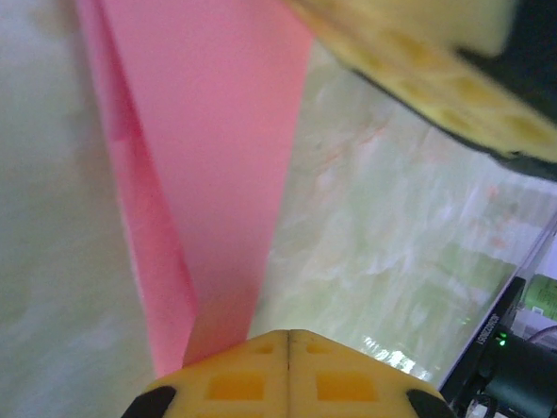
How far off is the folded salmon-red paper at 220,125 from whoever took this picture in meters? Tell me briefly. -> Maybe 0.066m.
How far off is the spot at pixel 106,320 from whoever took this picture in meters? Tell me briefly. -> Maybe 0.063m.
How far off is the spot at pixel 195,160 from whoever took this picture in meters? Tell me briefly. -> Maybe 0.065m.
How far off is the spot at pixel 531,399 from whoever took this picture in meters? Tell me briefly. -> Maybe 0.298m.
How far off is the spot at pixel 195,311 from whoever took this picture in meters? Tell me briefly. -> Maybe 0.076m.
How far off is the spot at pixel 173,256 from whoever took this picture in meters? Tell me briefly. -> Maybe 0.068m.
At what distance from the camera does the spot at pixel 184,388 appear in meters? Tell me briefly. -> 0.064m, roughly.
